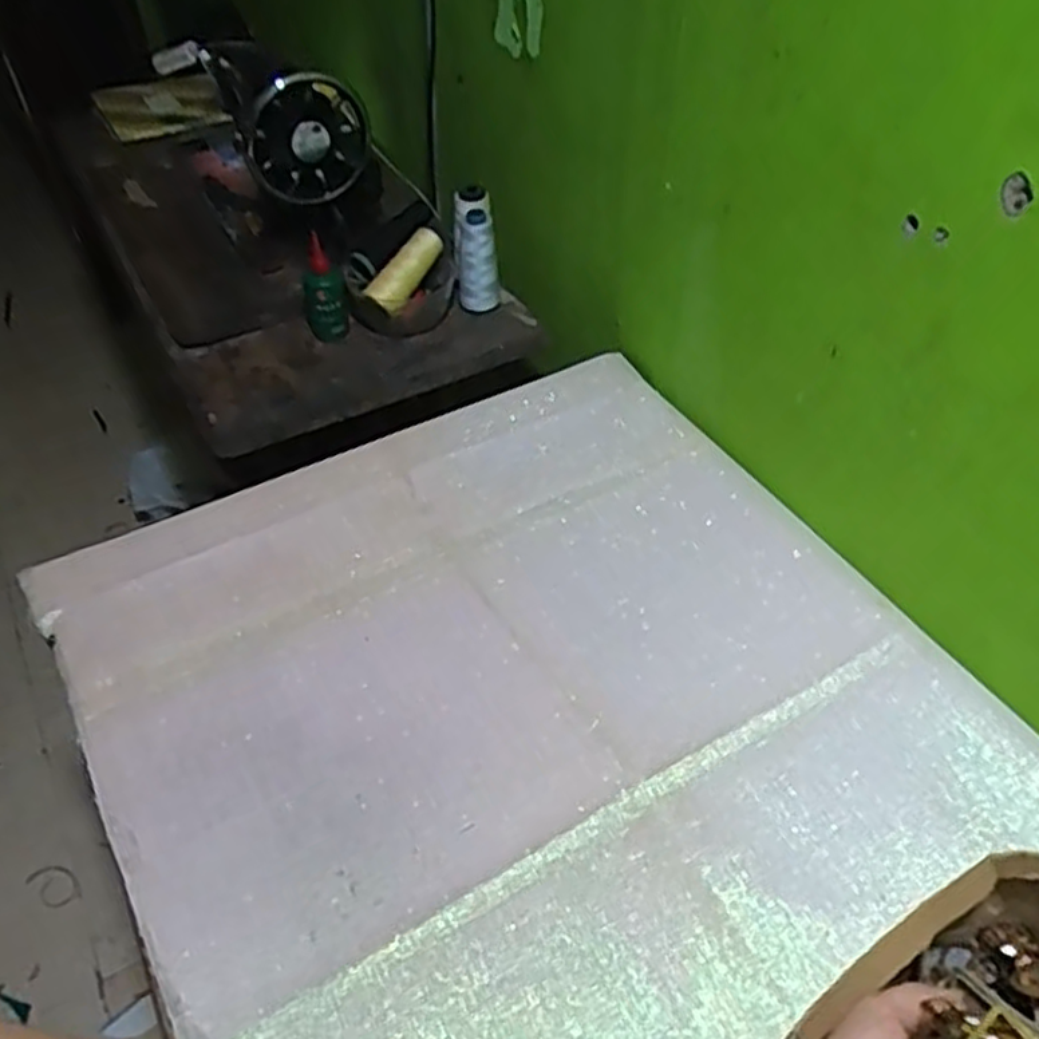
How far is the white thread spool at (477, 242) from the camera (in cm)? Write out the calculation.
Opposite edges: (469, 186), (481, 314)
Real span ≈ 14.4 cm
Apparent span = √((481 − 469)² + (314 − 186)²) = 129 px
Focal length ≈ 890 px
Depth = focal length × real span ÷ apparent span = 890 × 14.4 ÷ 129 = 99.3 cm
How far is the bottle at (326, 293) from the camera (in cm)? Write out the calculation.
Opposite edges: (314, 230), (329, 342)
Real span ≈ 12.2 cm
Apparent span = √((329 − 314)² + (342 − 230)²) = 113 px
Depth = focal length × real span ÷ apparent span = 890 × 12.2 ÷ 113 = 96.1 cm
